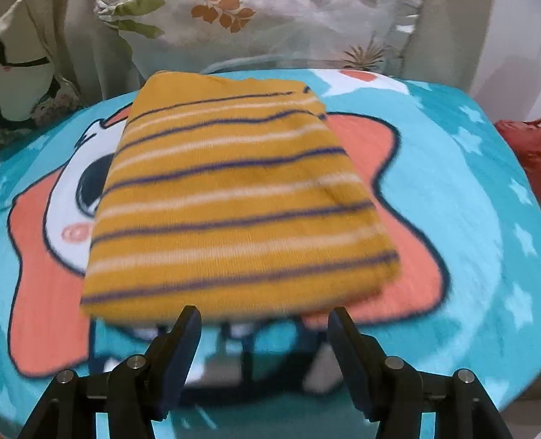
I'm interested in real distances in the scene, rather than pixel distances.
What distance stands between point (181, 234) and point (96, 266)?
65mm

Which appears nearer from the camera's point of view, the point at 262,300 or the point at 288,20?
the point at 262,300

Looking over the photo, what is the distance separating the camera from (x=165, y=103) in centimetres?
22.2

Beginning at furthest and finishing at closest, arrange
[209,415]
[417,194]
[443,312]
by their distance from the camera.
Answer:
1. [417,194]
2. [443,312]
3. [209,415]

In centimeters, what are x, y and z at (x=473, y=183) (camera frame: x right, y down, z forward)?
(24.7, -5.0, 24.3)

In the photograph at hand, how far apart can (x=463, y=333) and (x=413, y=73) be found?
1.461 ft

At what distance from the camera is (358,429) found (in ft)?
0.416

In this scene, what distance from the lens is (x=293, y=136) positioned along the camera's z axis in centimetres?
18.3

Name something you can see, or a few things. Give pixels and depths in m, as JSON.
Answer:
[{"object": "folded shirt", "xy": [235, 206], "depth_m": 0.165}, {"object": "blanket", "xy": [480, 223], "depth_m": 0.213}]

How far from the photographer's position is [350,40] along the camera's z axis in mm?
318

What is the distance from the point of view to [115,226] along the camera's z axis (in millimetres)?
156

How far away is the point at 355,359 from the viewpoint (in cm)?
7.7

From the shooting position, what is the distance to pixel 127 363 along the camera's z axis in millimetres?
65

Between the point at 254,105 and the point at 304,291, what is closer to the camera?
the point at 304,291

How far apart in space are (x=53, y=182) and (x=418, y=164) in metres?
0.449

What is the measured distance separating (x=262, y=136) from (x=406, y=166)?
16.6 cm

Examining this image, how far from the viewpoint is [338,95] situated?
12.58 inches

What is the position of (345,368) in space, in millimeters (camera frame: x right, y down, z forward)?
(30, 57, 85)
